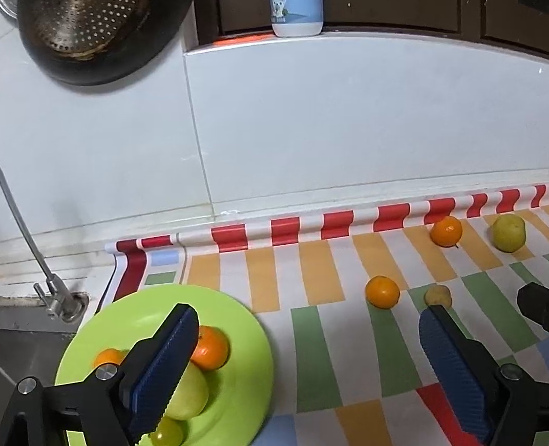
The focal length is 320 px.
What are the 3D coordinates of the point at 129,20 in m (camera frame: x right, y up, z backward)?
(-0.144, 0.191, -0.232)

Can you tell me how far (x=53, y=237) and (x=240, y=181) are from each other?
12.21 inches

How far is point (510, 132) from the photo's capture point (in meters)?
0.356

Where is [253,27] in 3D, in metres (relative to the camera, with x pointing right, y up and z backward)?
(-0.032, 0.244, -0.340)

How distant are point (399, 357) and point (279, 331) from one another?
115 millimetres

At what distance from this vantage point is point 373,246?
37.9 centimetres

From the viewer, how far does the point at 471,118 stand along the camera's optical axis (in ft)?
1.129

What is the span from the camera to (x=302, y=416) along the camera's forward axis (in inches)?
8.41

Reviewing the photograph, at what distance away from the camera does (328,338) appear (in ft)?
0.906

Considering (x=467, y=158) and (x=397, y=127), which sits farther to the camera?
(x=467, y=158)

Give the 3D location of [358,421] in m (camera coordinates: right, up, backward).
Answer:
(0.060, -0.154, -0.201)

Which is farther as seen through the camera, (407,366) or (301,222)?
(301,222)

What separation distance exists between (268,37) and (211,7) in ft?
0.303

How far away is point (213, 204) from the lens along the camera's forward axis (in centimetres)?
39.5

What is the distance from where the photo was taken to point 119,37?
9.52 inches

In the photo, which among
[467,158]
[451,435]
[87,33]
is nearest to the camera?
[451,435]

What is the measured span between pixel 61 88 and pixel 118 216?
0.614 feet

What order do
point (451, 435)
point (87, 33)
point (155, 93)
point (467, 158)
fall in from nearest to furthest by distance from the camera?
point (451, 435), point (87, 33), point (155, 93), point (467, 158)

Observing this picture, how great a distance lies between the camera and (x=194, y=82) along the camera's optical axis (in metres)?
0.312

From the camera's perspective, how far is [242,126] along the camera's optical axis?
0.343 m

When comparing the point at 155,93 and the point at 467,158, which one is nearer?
the point at 155,93

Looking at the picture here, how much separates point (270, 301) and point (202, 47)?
11.62 inches

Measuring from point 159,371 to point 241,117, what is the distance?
30.3cm
